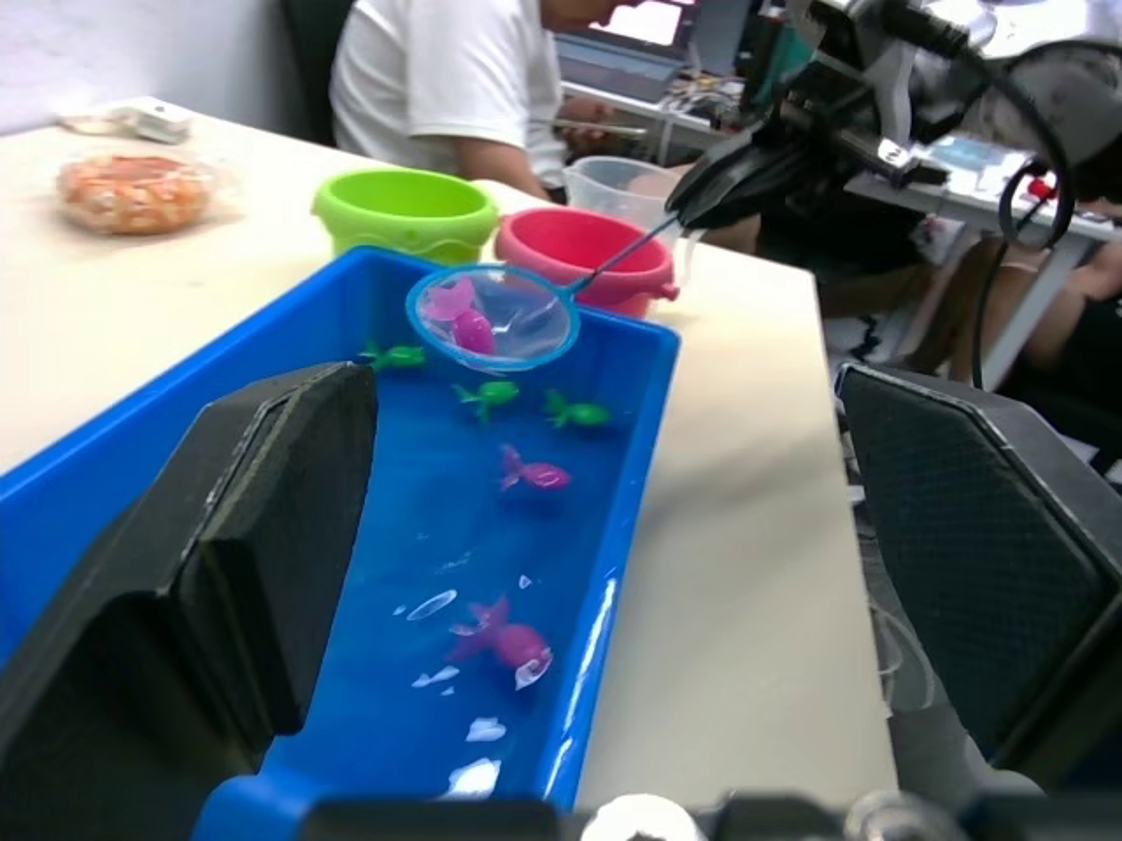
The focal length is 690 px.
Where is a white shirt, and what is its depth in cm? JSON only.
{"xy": [451, 74], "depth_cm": 89.7}
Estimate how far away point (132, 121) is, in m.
0.69
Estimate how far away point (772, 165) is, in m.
0.32
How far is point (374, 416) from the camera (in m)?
0.10
